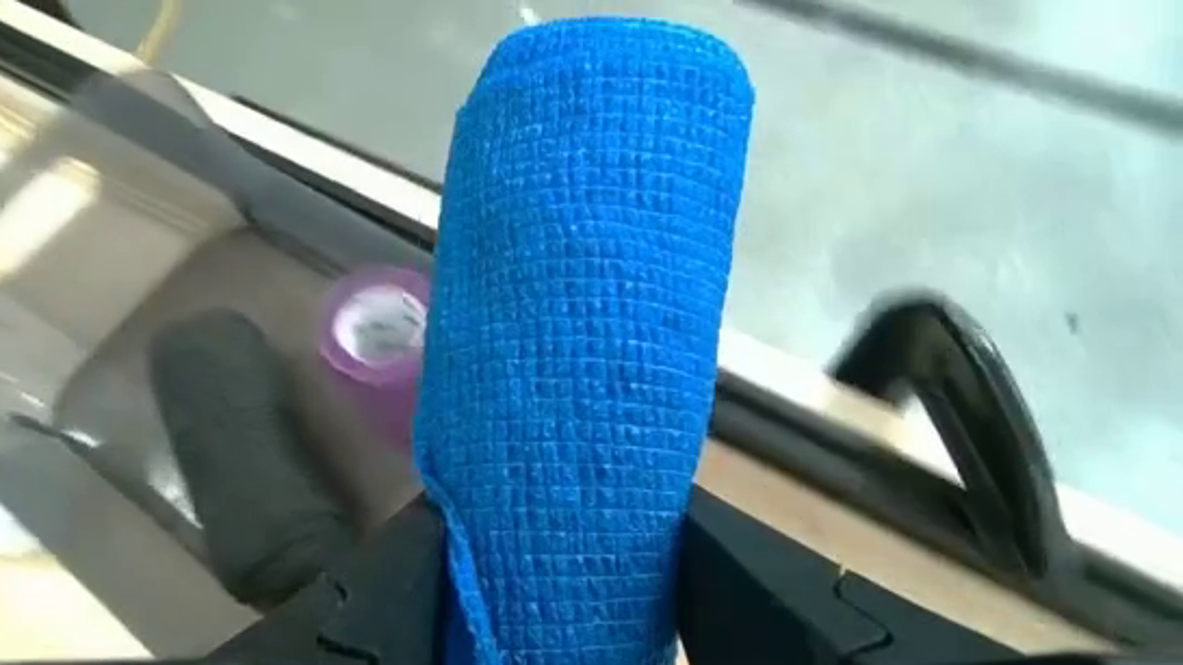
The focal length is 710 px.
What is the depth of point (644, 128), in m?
0.10
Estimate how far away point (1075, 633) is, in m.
0.22
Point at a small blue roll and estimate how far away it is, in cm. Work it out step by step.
Position in the image: (603, 120)
Edge pixels: (424, 379), (707, 419)
Span in pixels = sqrt((707 - 424)**2 + (419 - 379)**2) = 286 px
True span ~ 4.0 cm
Depth = focal length * true span / span in pixels = 710 * 4.0 / 286 = 9.9 cm
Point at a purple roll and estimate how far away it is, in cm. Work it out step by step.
Position in the image: (375, 304)
Edge pixels: (365, 417), (380, 268)
Span in pixels = sqrt((380 - 365)**2 + (417 - 268)**2) = 150 px
True span ~ 5.0 cm
Depth = focal length * true span / span in pixels = 710 * 5.0 / 150 = 23.7 cm
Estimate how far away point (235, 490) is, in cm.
22.5
